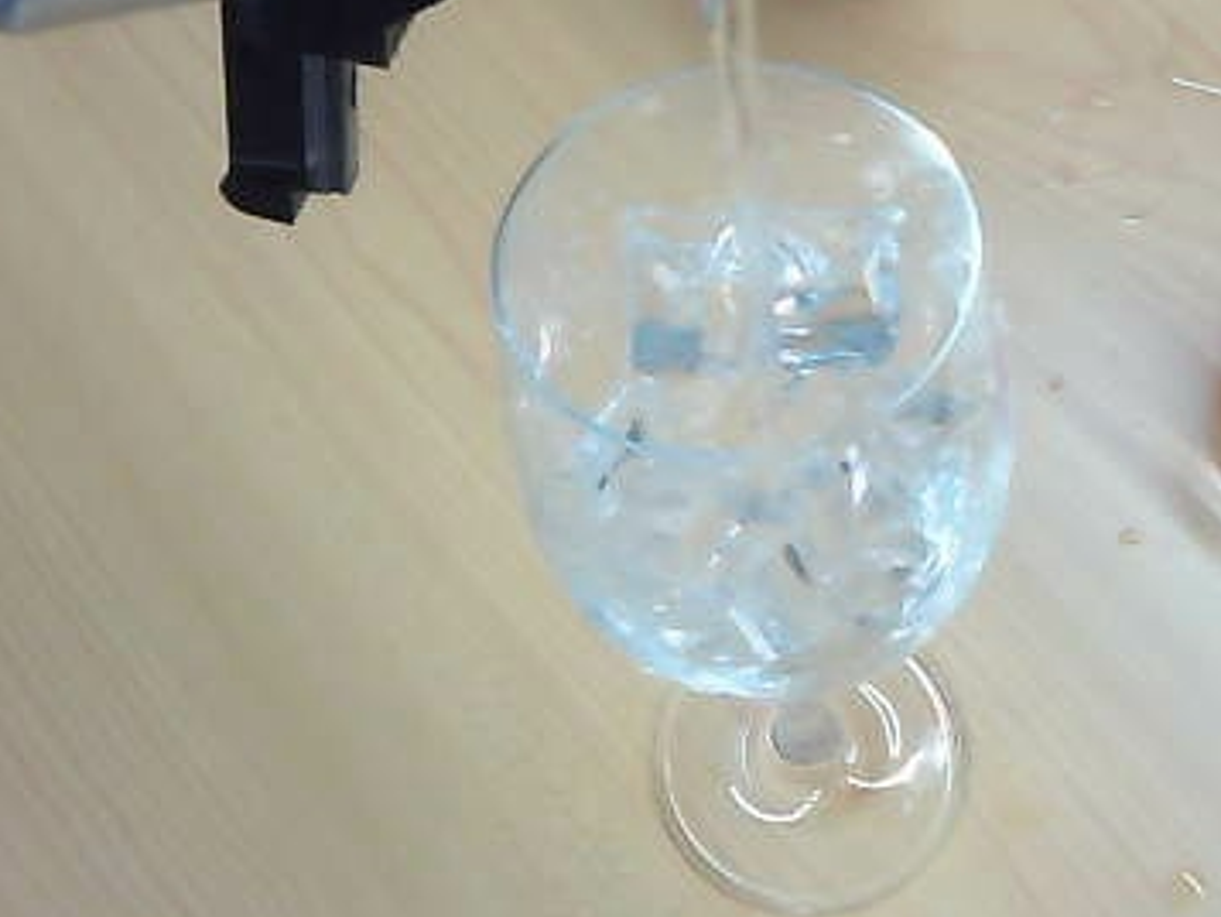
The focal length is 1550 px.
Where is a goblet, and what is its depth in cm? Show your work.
Position in the image: (757, 402)
Edges: (534, 529), (1010, 450)
Span in pixels = sqrt((1010 - 534)^2 + (529 - 450)^2) = 483 px
True span ≈ 7.2 cm
Distance from the camera = focal length * true span / span in pixels = 1550 * 7.2 / 483 = 23.1 cm
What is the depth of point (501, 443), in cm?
42.5
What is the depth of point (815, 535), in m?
0.219
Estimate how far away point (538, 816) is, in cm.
37.1
